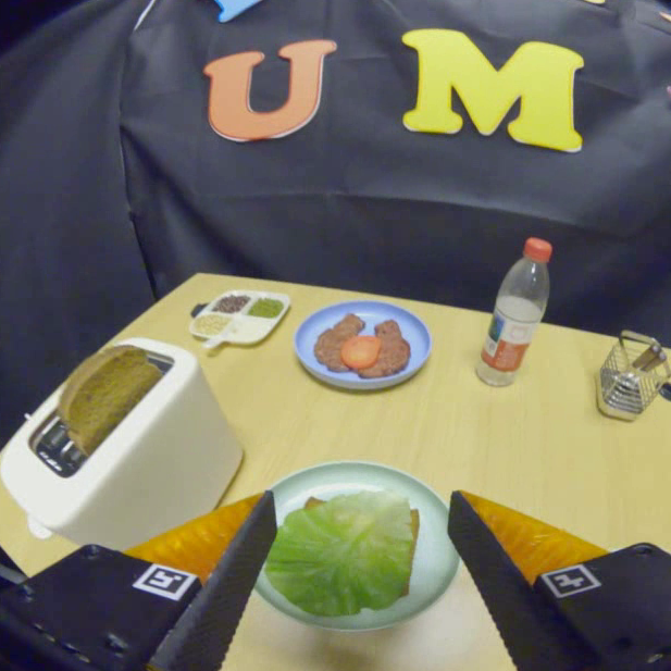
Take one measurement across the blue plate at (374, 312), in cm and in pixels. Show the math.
Physical span ~ 20.5 cm
Edges: (295, 345), (431, 345)
Span in pixels = 431 - 295 = 136 px
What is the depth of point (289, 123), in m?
0.571
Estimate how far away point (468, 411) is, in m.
0.432
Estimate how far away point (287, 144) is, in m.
0.604
